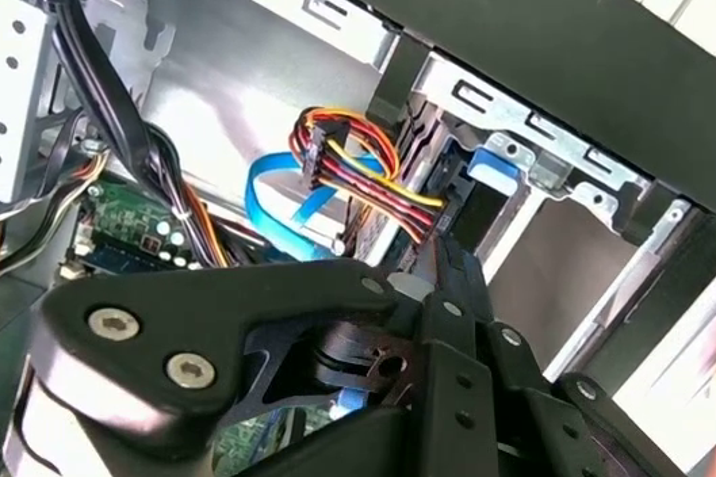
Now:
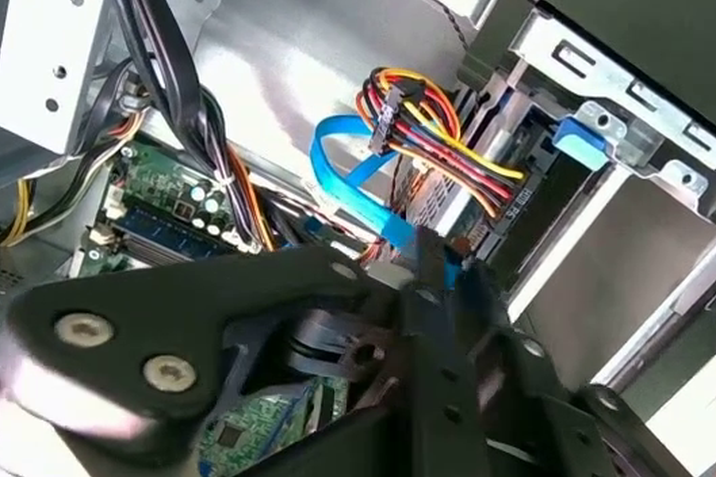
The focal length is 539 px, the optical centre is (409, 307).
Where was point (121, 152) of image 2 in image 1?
[87, 191]
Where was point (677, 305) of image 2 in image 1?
[600, 318]
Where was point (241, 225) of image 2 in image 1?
[202, 257]
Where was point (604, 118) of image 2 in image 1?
[512, 147]
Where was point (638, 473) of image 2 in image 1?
on the gripper
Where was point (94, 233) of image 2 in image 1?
[64, 270]
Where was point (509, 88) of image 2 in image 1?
[436, 121]
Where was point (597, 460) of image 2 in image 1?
on the gripper
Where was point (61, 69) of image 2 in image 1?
[1, 125]
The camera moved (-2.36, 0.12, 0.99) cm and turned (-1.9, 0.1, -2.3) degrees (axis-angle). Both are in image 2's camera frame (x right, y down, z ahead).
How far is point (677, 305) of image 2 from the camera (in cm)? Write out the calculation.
In image 1: (600, 318)
Lens distortion: small
Corrected for the turn = (600, 318) rotated by (1.9, -0.1, 2.3) degrees = (599, 308)
Shift in x = 599 - 677 = -78 px
Pixels from centre = 599 - 409 = 190 px
Depth = (focal length * move right - pixels from centre * move ahead) / shift = (539 * (-2.36) - 190 * 0.99) / (-78) = (-1272.04 - 188.1) / (-78) = -1460.14 / (-78) = 18.7 cm
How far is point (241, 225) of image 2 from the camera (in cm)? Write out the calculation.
In image 1: (202, 257)
Lens distortion: small
Corrected for the turn = (202, 257) rotated by (1.9, -0.1, 2.3) degrees = (203, 231)
Shift in x = 203 - 241 = -38 px
Pixels from centre = 203 - 409 = -206 px
Depth = (focal length * move right - pixels from centre * move ahead) / shift = (539 * (-2.36) - (-206) * 0.99) / (-38) = (-1272.04 - (-203.94)) / (-38) = -1068.1 / (-38) = 28.1 cm
